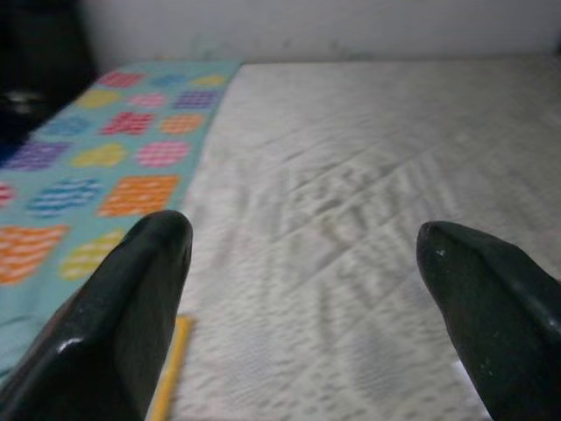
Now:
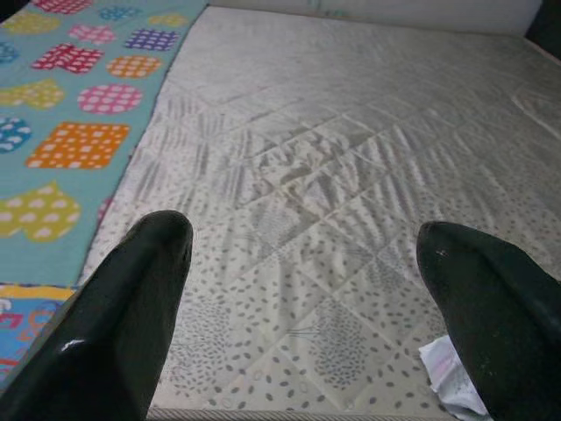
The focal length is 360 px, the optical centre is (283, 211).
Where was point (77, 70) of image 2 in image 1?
[135, 132]
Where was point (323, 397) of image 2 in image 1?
[361, 411]
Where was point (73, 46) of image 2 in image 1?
[131, 113]
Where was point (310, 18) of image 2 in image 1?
[337, 63]
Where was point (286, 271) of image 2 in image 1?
[323, 294]
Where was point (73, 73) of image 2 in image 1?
[131, 135]
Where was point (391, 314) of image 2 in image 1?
[427, 331]
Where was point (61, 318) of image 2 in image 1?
on the gripper
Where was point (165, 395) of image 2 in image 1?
[214, 409]
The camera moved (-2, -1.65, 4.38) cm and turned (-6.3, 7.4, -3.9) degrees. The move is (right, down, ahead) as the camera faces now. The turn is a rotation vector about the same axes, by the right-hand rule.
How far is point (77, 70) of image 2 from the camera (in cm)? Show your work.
Match in image 1: (135, 132)
Lens distortion: small
Without the rotation = (135, 132) rotated by (6.3, -7.4, 3.9) degrees = (79, 70)
Parallax in x = 79 - 77 = 2 px, too small to triangulate
Depth by eye: about 80.0 cm
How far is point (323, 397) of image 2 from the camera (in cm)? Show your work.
Match in image 1: (361, 411)
Lens distortion: small
Without the rotation = (361, 411) rotated by (6.3, -7.4, 3.9) degrees = (299, 362)
Parallax in y = 362 - 397 = -35 px
Pixels from centre = 362 - 211 = 151 px
Depth = (focal length * move down - pixels from centre * move ahead) / parallax = (360 * (-1.65) - 151 * 4.38) / (-35) = (-594 - 661.38) / (-35) = -1255.38 / (-35) = 35.9 cm
